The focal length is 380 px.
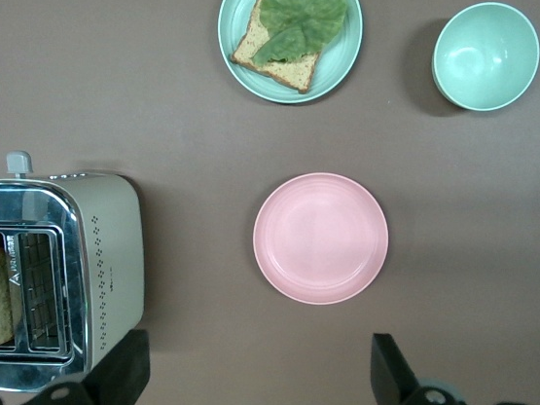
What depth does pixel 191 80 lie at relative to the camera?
0.562 metres

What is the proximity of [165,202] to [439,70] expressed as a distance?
1.439 feet

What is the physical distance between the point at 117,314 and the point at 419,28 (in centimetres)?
57.2

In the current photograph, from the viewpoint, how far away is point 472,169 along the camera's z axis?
1.791ft

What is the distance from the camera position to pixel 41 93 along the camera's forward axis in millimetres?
581

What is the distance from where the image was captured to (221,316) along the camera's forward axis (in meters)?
0.604

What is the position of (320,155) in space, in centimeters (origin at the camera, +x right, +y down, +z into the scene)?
(7.6, -7.0, 56.2)

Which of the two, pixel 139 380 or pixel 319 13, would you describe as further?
pixel 319 13

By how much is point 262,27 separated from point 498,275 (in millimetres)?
507

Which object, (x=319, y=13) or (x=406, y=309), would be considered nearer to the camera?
(x=319, y=13)

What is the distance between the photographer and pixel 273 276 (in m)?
0.574

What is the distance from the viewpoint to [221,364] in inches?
24.15

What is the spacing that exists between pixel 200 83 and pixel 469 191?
1.410ft

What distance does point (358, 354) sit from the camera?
23.38 inches

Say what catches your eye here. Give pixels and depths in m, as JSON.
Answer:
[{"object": "pale pink plate", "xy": [321, 239], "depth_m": 0.574}]

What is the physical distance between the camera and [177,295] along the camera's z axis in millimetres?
605

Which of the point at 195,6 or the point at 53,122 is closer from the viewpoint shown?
the point at 195,6

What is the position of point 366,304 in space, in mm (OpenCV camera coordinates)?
(152, 160, 584)
